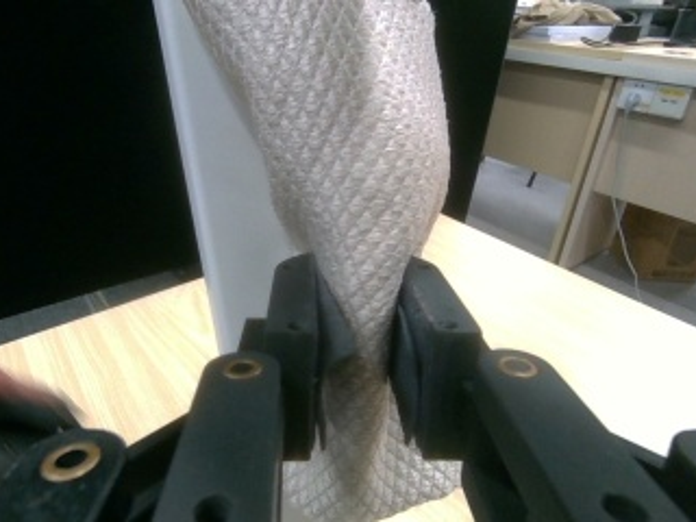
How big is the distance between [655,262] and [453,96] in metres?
1.04

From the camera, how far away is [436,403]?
0.08 meters

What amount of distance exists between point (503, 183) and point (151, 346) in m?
2.47

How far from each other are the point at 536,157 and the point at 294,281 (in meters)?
1.84

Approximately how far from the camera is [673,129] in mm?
1421

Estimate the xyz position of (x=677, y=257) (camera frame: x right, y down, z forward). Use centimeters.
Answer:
(115.8, -1.2, 175.8)

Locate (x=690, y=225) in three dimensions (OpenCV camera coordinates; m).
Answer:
(1.143, -0.120, 1.672)

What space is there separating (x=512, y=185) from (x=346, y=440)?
2.66 m

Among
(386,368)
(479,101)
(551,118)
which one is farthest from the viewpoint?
(551,118)

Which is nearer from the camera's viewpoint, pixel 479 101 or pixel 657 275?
pixel 479 101

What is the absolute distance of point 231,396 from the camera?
0.06 meters

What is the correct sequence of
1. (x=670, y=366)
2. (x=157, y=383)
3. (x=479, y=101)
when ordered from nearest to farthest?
(x=157, y=383), (x=670, y=366), (x=479, y=101)

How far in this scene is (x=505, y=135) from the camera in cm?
181.2

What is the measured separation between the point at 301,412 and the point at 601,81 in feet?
5.68

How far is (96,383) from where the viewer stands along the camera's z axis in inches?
13.23

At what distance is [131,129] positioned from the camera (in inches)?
28.47

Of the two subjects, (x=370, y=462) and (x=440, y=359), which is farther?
(x=370, y=462)

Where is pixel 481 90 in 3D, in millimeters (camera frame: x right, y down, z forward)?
(369, -475, 1346)

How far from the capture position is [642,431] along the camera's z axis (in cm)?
33.8

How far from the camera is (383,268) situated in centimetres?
8.9

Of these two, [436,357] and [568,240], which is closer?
[436,357]

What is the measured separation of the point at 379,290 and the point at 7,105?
72.9 centimetres

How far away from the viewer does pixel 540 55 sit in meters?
1.58
